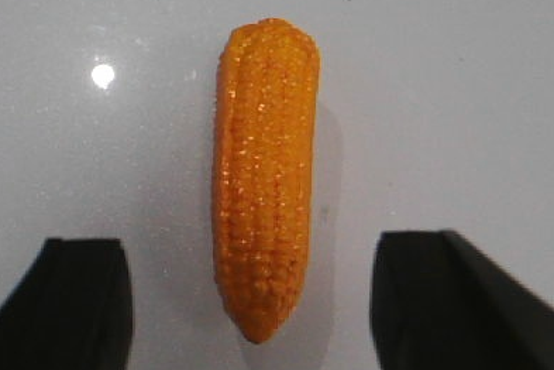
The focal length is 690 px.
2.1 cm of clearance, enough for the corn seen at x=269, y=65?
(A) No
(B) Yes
A

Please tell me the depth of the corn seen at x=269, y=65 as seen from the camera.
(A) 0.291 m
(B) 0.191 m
A

